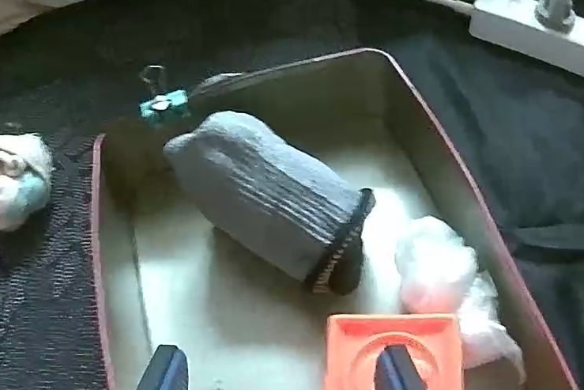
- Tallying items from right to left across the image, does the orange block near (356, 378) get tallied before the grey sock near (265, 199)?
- yes
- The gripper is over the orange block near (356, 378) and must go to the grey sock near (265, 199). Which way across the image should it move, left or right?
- left
